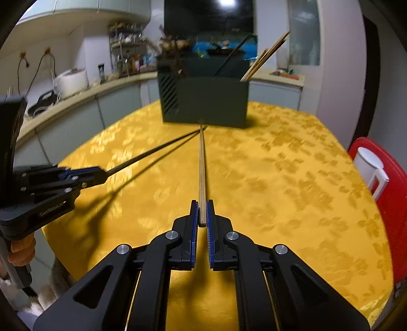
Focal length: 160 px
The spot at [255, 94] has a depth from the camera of 91.4 centimeters.
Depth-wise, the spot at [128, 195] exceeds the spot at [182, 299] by 9.7 centimeters.
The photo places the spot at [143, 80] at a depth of 103.1 centimeters.
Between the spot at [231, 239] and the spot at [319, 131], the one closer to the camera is the spot at [231, 239].
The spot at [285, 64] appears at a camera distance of 102.3 centimeters.
